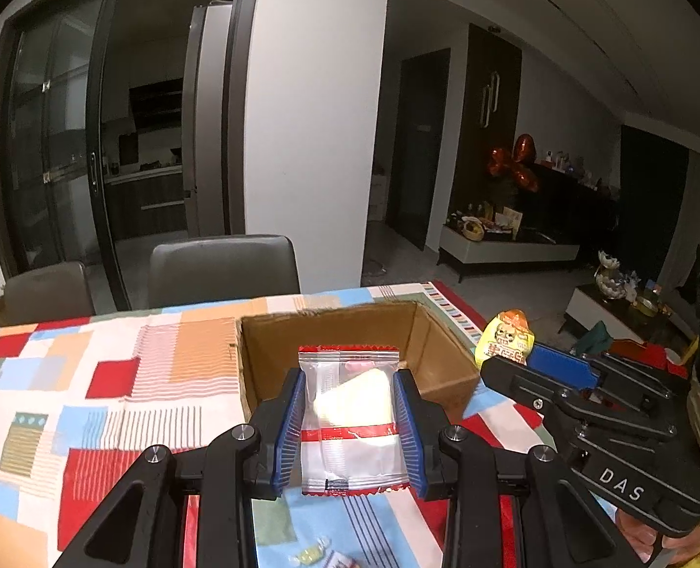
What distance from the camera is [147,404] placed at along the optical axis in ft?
1.16

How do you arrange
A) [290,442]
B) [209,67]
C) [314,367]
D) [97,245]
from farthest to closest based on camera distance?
[97,245] > [209,67] > [314,367] > [290,442]

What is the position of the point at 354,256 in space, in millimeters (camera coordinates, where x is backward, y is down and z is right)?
(-1576, -144, 24)

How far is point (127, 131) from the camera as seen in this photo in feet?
8.07

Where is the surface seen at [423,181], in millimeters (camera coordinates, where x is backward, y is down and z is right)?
(-2886, -1053, 746)

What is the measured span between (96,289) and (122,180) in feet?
6.25

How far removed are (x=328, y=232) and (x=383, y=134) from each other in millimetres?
2474

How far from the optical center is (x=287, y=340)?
0.35 meters

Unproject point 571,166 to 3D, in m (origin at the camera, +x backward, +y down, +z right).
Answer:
(-2.602, -1.413, 2.555)

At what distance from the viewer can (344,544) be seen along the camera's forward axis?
22.9 cm

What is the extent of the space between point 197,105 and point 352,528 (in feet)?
5.35

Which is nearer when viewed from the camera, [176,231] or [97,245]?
[97,245]

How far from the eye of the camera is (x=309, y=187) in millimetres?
1324

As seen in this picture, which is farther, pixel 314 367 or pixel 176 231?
pixel 176 231

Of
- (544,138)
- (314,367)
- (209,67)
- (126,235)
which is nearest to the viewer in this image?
(314,367)

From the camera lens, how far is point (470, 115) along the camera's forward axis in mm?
2120

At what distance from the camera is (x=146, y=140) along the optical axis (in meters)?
2.65

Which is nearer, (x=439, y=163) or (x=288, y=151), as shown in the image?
(x=288, y=151)

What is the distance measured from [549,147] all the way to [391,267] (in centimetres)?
227.0

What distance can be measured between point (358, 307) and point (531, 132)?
3.13 meters

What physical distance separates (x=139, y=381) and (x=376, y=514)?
1.357 ft

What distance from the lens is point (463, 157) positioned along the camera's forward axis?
2310 mm

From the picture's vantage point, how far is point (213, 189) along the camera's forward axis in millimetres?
1292
